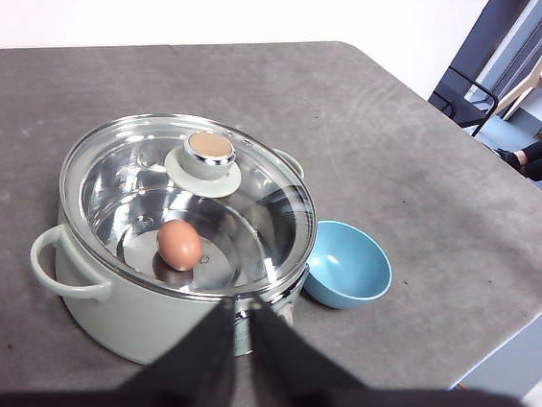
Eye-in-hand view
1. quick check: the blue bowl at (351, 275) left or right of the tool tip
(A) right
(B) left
A
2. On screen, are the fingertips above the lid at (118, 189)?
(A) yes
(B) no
B
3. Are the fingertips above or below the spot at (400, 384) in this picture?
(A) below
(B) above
B
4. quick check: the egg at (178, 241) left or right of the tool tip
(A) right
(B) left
B
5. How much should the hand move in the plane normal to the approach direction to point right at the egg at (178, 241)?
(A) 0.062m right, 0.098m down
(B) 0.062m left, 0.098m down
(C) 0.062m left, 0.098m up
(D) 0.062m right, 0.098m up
B
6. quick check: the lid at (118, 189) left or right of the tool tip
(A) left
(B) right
A
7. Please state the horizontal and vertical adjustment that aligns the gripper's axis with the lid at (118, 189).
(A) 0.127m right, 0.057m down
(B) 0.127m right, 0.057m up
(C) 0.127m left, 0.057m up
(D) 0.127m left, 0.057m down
D
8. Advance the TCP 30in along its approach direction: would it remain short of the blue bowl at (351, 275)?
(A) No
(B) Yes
A
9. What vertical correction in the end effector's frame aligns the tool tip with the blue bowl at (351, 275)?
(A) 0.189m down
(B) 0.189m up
A
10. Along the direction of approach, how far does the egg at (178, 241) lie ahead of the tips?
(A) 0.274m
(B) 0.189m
A
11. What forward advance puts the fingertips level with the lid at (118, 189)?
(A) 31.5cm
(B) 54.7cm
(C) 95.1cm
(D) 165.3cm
A
